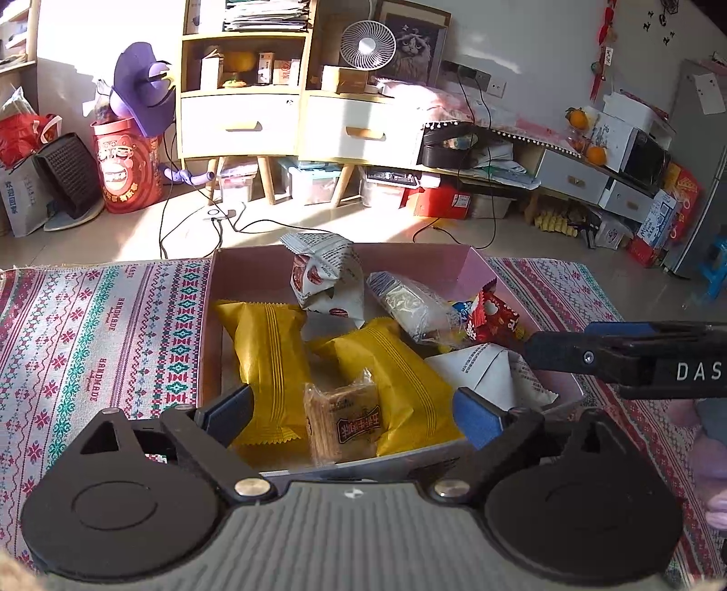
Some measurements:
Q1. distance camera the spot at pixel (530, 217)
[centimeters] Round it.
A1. Approximately 135 centimeters

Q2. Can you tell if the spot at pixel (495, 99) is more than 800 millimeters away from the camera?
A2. Yep

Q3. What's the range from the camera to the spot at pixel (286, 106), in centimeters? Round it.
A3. Approximately 86 centimeters

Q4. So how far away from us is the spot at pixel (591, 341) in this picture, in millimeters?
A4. Approximately 112 millimeters

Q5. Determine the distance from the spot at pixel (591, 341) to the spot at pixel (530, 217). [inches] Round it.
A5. Approximately 59 inches

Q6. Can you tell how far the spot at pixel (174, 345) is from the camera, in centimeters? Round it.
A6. Approximately 24 centimeters

